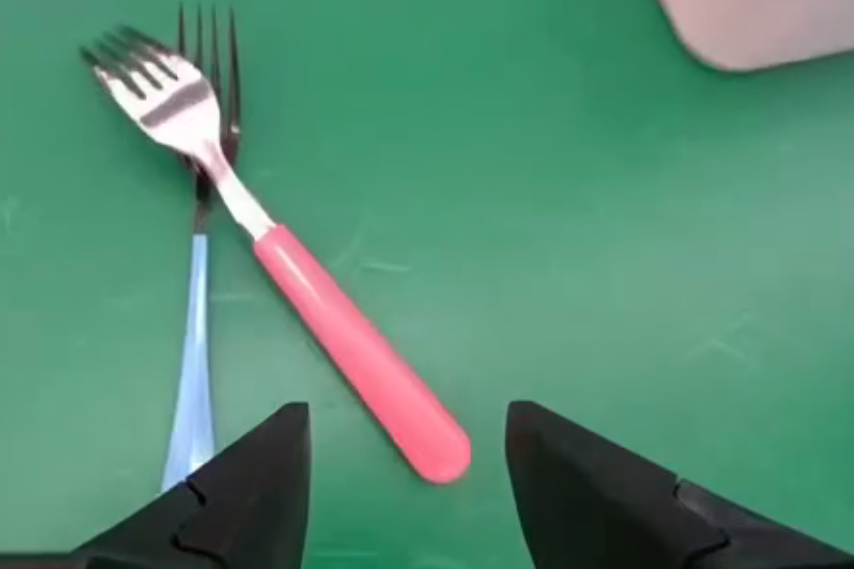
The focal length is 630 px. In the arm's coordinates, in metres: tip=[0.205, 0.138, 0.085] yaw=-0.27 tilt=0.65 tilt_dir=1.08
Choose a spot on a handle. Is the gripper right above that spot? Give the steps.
Handle: pixel (427, 433)
Spot straight below the gripper: (340, 462)
Offset right in the image ~ 0.026 m
Offset up in the image ~ 0.008 m
Image right, in the arm's axes = (cos(yaw), sin(yaw)) = (cos(-0.27), sin(-0.27)) = (0.964, -0.267)
Image up, in the arm's axes = (-sin(yaw), cos(yaw)) = (0.267, 0.964)
Move = offset right * image right + offset up * image up = 0.026 * (0.964, -0.267) + 0.008 * (0.267, 0.964) = (0.027, 0.001) m
Target = tip + move = (0.205, 0.138) + (0.027, 0.001) = (0.232, 0.139) m
Distance to move = sqrt(0.027**2 + 0.001**2) = 0.027 m
Lined up (within 0.02 m)? 0.027 >= 0.02, so no
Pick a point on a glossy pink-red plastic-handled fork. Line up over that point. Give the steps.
Glossy pink-red plastic-handled fork: pixel (151, 81)
Spot straight below the gripper: (340, 462)
Offset right in the image ~ -0.064 m
Offset up in the image ~ 0.115 m
Image right, in the arm's axes = (cos(yaw), sin(yaw)) = (cos(-0.27), sin(-0.27)) = (0.964, -0.267)
Image up, in the arm's axes = (-sin(yaw), cos(yaw)) = (0.267, 0.964)
Move = offset right * image right + offset up * image up = -0.064 * (0.964, -0.267) + 0.115 * (0.267, 0.964) = (-0.031, 0.128) m
Target = tip + move = (0.205, 0.138) + (-0.031, 0.128) = (0.174, 0.266) m
Distance to move = sqrt((-0.031)**2 + 0.128**2) = 0.132 m
Already lined up (within 0.02 m)? 0.132 >= 0.02, so no
